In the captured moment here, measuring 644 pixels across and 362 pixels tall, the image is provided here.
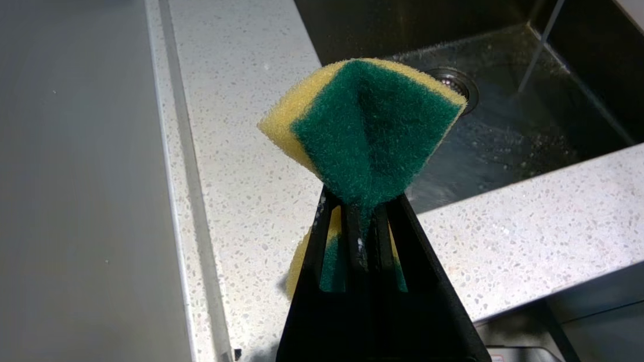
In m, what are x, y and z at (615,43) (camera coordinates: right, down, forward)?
(0.468, -0.219, 0.593)

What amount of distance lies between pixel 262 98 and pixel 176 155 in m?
0.124

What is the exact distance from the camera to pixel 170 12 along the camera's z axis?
1.588ft

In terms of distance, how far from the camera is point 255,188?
1.163ft

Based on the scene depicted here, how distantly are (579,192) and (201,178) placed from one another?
348mm

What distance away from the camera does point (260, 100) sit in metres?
0.407

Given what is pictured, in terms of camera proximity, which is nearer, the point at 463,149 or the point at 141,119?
the point at 141,119

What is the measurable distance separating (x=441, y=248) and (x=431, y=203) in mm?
259

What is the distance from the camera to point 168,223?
27.8 centimetres

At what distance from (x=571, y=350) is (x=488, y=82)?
2.405ft

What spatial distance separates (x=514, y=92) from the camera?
66.9 cm

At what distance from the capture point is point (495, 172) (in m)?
0.588

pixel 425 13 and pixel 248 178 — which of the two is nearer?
pixel 248 178

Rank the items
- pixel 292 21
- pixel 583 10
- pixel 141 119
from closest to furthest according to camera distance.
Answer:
1. pixel 141 119
2. pixel 292 21
3. pixel 583 10

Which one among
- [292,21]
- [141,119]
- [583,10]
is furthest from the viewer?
[583,10]

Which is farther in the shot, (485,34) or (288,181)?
(485,34)

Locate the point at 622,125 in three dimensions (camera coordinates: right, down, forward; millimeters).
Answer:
(494, -92, 609)

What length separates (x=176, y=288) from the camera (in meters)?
0.254

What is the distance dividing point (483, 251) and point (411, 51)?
20.57 inches

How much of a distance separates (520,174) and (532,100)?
0.161 metres

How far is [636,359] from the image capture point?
0.747m

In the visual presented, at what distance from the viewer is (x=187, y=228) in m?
0.288

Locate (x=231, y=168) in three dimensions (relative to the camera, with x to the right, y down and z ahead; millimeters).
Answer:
(-87, -12, 367)
